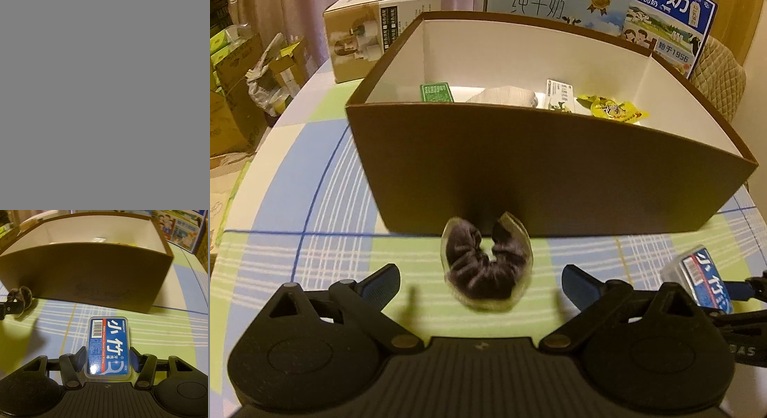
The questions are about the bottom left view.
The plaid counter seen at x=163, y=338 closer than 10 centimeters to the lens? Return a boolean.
false
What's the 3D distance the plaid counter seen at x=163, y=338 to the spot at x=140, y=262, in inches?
Approximately 5.0 inches.
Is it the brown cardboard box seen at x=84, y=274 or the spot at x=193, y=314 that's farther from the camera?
Farther: the spot at x=193, y=314
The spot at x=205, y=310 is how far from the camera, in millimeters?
Its depth is about 203 millimeters.
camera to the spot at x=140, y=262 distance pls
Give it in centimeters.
Close to 12.1 centimeters.
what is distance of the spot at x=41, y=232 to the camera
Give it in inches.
11.3 inches, roughly.
